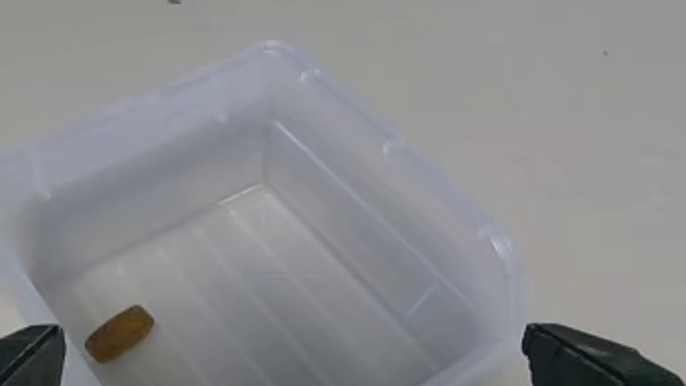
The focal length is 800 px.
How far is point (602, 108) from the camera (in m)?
0.26
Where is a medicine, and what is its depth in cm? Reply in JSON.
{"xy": [128, 328], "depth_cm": 18.6}
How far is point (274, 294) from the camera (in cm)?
20.2
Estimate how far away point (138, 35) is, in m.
0.27
